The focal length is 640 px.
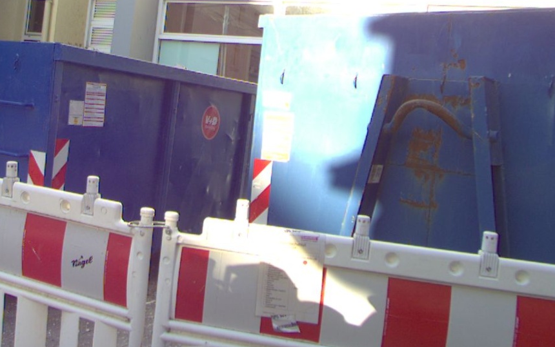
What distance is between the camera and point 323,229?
3.88 m

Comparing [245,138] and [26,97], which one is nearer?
[26,97]

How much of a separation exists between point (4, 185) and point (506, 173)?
294cm

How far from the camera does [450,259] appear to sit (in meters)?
3.51

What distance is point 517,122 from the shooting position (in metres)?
3.35

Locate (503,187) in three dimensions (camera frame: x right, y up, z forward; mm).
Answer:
(1077, -57, 3344)

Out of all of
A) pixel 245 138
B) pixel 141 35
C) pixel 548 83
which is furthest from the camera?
pixel 141 35

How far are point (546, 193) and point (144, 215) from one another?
2795 mm

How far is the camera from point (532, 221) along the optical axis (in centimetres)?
330

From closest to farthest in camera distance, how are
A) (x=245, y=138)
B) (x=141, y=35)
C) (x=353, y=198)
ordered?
(x=353, y=198)
(x=245, y=138)
(x=141, y=35)

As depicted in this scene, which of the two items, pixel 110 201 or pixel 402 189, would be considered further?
pixel 110 201

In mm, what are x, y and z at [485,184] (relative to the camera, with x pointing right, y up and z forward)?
(966, -44, 3243)

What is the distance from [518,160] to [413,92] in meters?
0.61

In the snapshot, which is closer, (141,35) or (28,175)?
(28,175)

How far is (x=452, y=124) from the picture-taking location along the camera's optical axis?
3274mm

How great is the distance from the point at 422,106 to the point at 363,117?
33cm

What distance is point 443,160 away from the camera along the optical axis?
3526 millimetres

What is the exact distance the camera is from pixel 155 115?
481cm

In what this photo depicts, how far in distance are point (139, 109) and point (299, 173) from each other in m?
1.38

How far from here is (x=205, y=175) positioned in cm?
557

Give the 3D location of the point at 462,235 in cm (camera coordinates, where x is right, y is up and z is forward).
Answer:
(91, -29, 347)

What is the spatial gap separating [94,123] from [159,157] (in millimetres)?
837

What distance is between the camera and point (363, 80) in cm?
374
